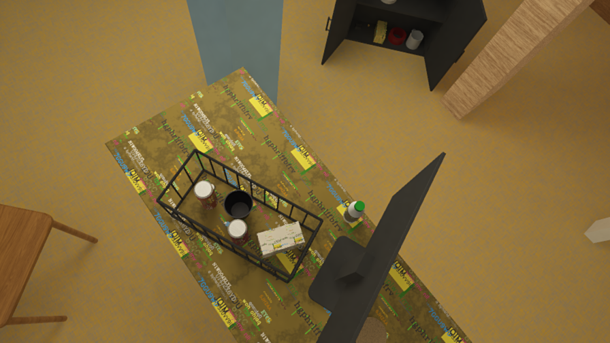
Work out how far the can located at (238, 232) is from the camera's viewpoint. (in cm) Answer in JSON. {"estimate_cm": 100.0}
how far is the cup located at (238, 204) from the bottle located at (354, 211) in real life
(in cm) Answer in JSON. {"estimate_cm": 36.6}
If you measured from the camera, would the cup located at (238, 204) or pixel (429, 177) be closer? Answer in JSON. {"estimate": "pixel (429, 177)"}
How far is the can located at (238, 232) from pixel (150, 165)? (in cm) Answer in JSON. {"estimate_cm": 41.0}
